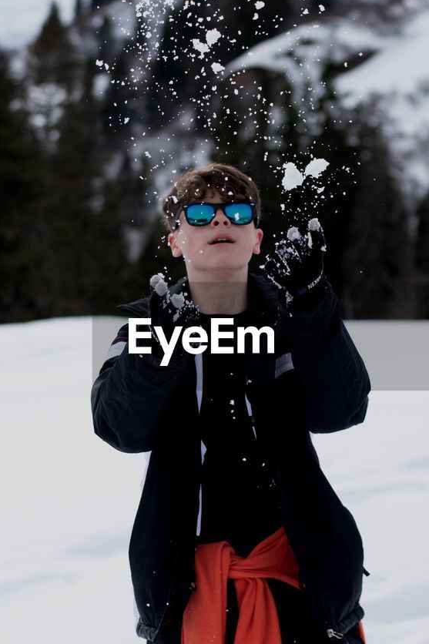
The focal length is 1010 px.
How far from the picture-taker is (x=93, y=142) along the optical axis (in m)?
40.5

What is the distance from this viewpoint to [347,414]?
2.08 meters

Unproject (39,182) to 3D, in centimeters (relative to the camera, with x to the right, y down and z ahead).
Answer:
(-638, -507, 3681)

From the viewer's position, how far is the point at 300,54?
243cm

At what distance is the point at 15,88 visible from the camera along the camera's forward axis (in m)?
37.8

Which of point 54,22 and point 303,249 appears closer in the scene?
point 303,249

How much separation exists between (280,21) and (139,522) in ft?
7.61

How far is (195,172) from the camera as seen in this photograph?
86.8 inches

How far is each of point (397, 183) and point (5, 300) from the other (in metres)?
17.7

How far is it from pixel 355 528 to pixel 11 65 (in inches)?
1532

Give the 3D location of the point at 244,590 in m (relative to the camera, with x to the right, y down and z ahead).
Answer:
(0.06, 0.55, 2.05)

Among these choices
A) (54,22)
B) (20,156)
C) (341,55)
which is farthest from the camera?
(341,55)

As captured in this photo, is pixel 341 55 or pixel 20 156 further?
pixel 341 55

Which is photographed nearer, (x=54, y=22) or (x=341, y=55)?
(x=54, y=22)

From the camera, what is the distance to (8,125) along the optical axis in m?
36.3

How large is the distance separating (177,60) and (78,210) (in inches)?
1474

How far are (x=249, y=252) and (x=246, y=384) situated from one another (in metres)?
0.28

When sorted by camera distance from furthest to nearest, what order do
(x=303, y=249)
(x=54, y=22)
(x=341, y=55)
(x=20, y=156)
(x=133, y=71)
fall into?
(x=341, y=55) > (x=54, y=22) > (x=20, y=156) > (x=133, y=71) > (x=303, y=249)

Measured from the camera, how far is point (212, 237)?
2081 millimetres

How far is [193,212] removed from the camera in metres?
2.08

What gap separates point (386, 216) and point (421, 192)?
69.3ft

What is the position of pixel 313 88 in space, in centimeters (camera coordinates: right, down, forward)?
(25, -58, 254)

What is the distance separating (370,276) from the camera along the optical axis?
37.7 meters
